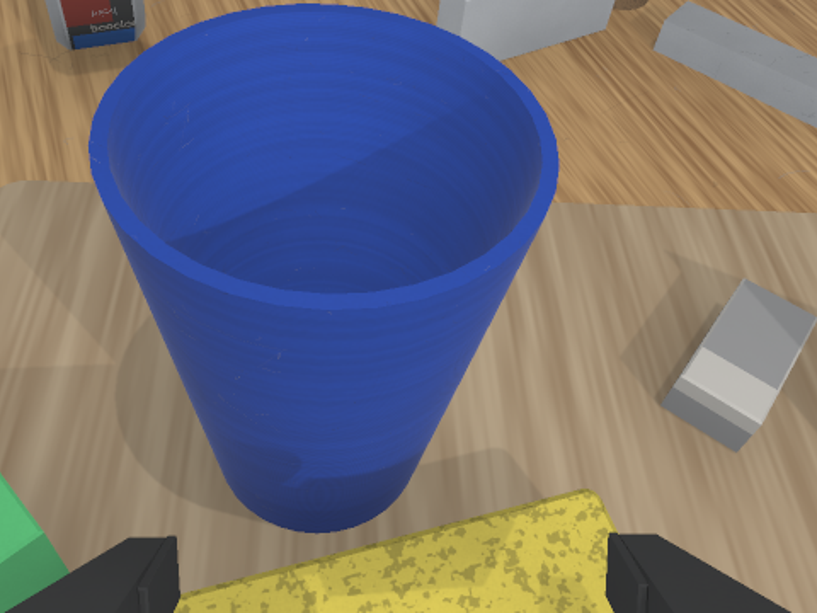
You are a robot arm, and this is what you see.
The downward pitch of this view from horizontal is 51 degrees.
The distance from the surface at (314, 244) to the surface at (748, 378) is 13.1 cm.
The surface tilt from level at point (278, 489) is 84 degrees.
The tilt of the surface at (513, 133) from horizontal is 83 degrees.
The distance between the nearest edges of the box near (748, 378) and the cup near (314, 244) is 7.3 cm.
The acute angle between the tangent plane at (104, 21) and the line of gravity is 21 degrees.
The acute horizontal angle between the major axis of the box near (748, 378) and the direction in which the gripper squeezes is 52 degrees.
